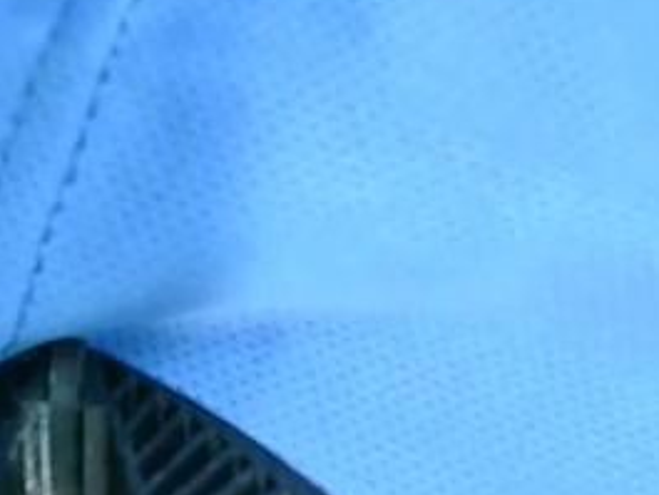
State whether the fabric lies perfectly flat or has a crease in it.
It has a crease
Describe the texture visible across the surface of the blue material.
Small dots, like a mesh
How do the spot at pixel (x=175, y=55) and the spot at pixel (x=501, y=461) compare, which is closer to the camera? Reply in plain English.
In the comparison between the spot at pixel (x=175, y=55) and the spot at pixel (x=501, y=461), the closer to the camera is the spot at pixel (x=175, y=55).
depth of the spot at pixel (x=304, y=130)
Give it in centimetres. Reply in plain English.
From the look of it, the spot at pixel (x=304, y=130) is 13.3 cm from the camera.
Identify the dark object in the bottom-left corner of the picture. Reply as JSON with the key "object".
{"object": "gripper finger"}
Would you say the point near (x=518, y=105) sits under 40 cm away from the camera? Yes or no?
Yes
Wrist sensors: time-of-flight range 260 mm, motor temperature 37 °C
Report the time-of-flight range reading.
260 mm
